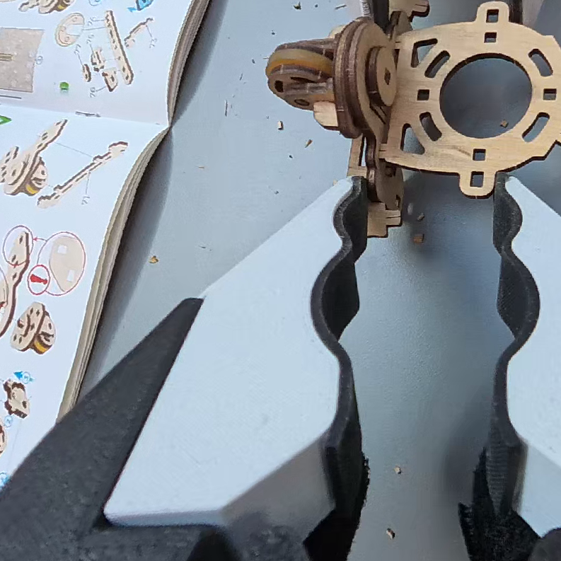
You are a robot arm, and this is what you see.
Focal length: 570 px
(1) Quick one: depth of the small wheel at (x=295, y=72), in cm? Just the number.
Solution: 14.1
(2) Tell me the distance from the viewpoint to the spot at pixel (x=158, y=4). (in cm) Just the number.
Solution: 22.8
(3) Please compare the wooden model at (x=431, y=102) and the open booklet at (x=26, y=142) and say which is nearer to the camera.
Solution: wooden model
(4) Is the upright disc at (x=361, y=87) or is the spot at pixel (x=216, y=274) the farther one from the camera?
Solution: spot at pixel (x=216, y=274)
